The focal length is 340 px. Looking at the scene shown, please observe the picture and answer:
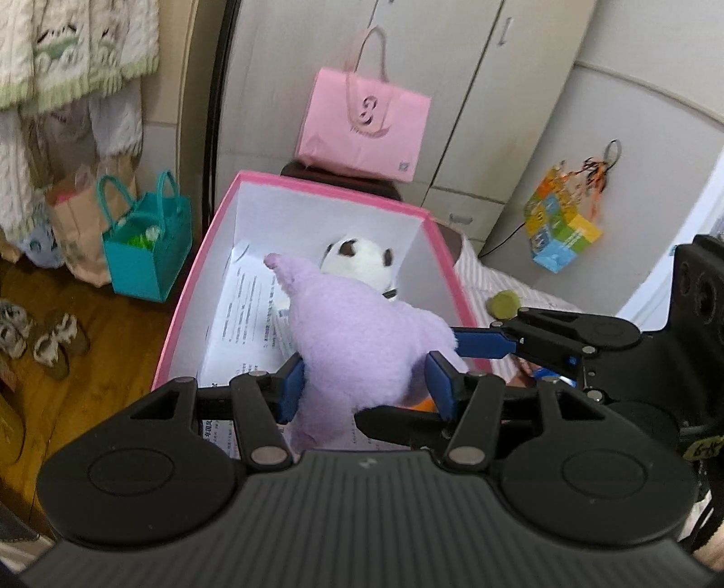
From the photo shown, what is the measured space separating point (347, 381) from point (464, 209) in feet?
3.77

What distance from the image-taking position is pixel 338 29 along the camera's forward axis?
2.269 ft

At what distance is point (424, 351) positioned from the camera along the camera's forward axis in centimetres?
14.4

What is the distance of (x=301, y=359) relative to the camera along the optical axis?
5.26 inches

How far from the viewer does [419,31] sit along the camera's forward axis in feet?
2.37

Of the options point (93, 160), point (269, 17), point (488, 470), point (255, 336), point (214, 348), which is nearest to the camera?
point (488, 470)

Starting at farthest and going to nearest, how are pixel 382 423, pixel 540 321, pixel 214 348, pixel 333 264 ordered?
1. pixel 333 264
2. pixel 214 348
3. pixel 540 321
4. pixel 382 423

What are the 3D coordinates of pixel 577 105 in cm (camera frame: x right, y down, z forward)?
(70.6, -58.4, 85.0)

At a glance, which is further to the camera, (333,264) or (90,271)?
(90,271)

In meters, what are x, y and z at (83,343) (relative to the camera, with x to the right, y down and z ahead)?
(-0.894, 0.201, 0.771)

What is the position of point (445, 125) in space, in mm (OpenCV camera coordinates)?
(242, -474, 933)

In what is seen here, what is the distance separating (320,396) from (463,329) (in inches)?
3.84

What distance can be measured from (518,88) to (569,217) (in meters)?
0.47

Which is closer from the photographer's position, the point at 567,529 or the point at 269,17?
the point at 567,529

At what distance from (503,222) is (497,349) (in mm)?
1176

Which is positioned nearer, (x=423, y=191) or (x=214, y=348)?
(x=214, y=348)

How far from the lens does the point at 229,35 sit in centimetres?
66.3

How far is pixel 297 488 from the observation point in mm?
49

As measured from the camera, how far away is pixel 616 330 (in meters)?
0.15

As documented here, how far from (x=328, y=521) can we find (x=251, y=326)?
0.28 m

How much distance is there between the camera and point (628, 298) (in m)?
0.64

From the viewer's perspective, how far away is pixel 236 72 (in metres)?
0.72

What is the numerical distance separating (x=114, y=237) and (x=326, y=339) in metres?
0.89
